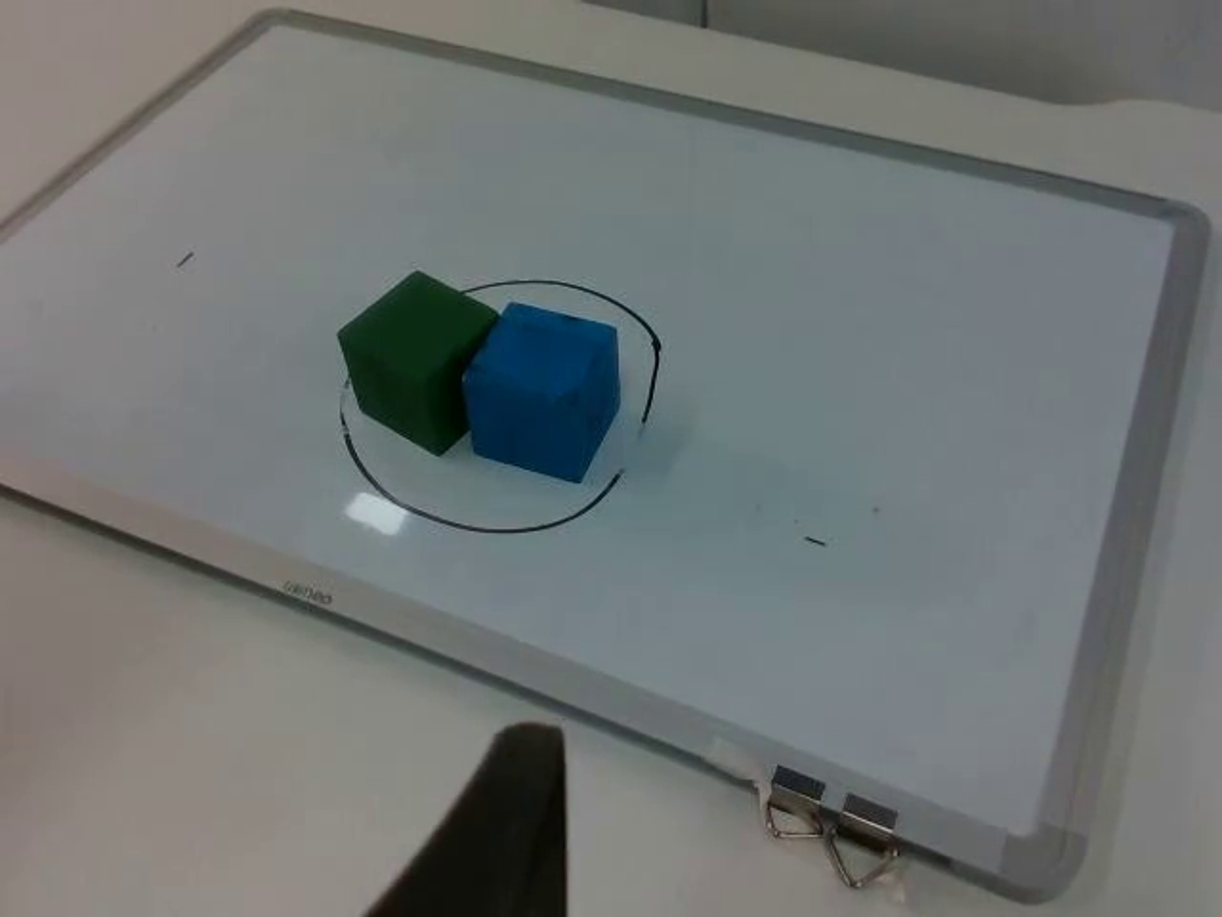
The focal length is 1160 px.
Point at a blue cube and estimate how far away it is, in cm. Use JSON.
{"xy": [541, 383], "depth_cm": 45.4}
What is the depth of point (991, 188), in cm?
61.9
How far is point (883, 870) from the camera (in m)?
0.386
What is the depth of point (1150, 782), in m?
0.404
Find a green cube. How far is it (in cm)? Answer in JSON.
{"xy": [409, 348], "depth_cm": 47.7}
